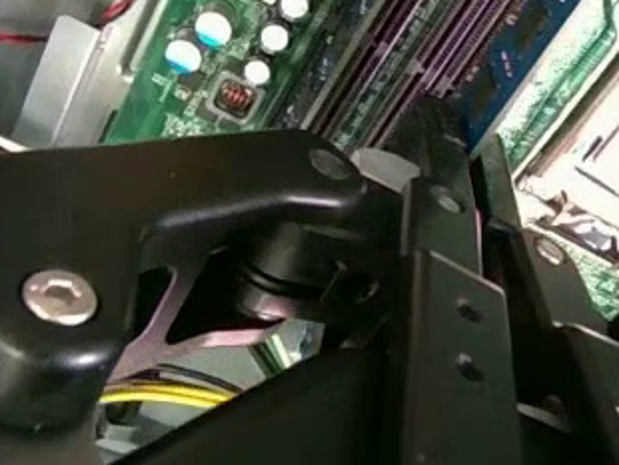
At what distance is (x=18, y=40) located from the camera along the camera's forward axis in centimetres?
20.0

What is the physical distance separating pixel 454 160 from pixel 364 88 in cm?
4.5

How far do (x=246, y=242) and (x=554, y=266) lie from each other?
0.164 feet

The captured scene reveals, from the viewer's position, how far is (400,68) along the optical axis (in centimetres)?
17.7

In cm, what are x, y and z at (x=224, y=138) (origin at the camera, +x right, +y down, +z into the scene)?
(-1.1, -1.3, 10.9)

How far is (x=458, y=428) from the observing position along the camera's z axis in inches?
2.94

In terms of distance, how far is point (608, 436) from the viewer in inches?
3.26

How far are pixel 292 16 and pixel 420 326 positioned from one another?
98mm

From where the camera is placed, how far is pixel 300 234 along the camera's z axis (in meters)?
0.109

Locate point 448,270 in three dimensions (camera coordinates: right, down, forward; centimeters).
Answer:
(1.8, 0.5, 9.9)

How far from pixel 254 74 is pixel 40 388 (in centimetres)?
11.4

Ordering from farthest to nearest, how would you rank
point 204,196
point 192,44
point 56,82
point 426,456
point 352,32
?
point 56,82
point 192,44
point 352,32
point 204,196
point 426,456

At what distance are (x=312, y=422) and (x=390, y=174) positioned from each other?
0.063 m

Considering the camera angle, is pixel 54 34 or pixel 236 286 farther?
pixel 54 34

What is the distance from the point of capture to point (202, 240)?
98 mm

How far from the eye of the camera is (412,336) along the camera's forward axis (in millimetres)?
85

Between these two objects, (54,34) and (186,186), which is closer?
(186,186)

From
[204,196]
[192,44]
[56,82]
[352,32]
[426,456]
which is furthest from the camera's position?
[56,82]

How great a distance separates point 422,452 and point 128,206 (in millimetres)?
42

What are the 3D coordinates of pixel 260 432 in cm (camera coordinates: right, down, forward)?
(-0.4, 1.9, 7.6)

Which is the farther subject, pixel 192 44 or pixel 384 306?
pixel 192 44

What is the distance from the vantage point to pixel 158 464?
69 mm

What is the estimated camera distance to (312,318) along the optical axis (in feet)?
0.370
